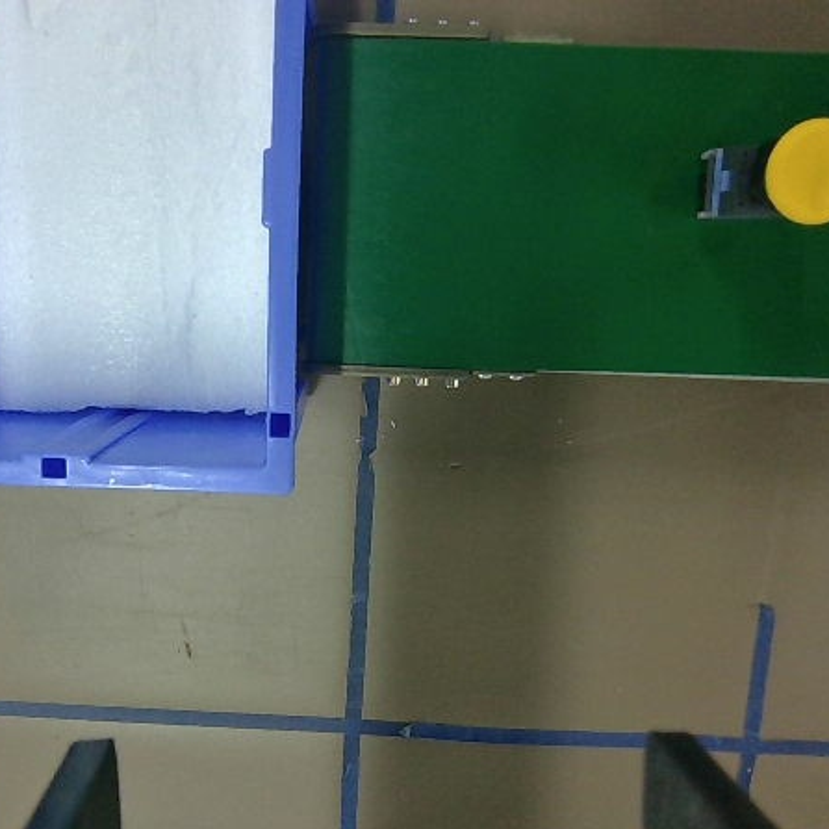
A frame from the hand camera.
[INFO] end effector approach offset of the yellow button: 18.7 centimetres
